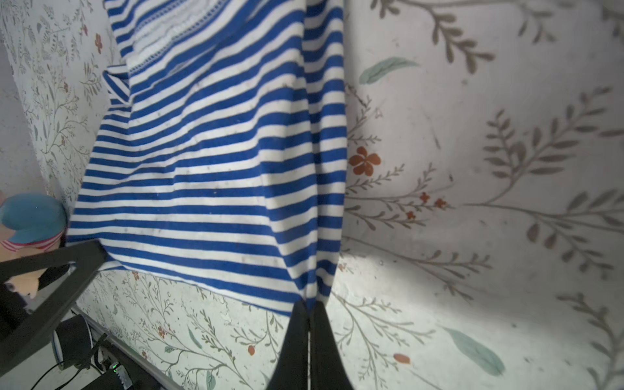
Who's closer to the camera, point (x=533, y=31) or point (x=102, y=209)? Point (x=533, y=31) is nearer.
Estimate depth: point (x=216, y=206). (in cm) Depth: 13.7cm.
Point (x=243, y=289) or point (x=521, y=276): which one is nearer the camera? Point (x=521, y=276), by the look of it.
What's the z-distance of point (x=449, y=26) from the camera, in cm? I'd say 8.4cm.
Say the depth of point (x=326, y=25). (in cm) Maybe 10.2cm.
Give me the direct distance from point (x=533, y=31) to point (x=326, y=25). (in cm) Somewhere around 7.7cm.
